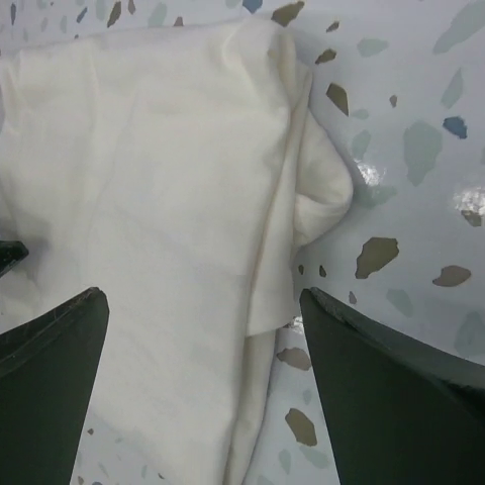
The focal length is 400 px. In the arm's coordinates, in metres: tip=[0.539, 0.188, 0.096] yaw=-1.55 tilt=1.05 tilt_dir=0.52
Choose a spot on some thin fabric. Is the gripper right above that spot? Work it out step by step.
Thin fabric: at (165, 159)
Spot straight below the gripper: (286, 283)
Error right in the picture ≈ -0.081 m
Error up in the picture ≈ 0.072 m
Picture right, in the arm's axes = (cos(yaw), sin(yaw)) = (cos(-1.55), sin(-1.55)) = (0.021, -1.000)
Picture up, in the arm's axes = (-sin(yaw), cos(yaw)) = (1.000, 0.021)
Move = error right × picture right + error up × picture up = -0.081 × (0.021, -1.000) + 0.072 × (1.000, 0.021) = (0.070, 0.083) m
Goal = tip + move = (0.539, 0.188) + (0.070, 0.083) = (0.609, 0.271) m
Length of the move = √(0.070² + 0.083²) = 0.109 m
Lined up (within 0.02 m)? 0.109 ≥ 0.02, so no
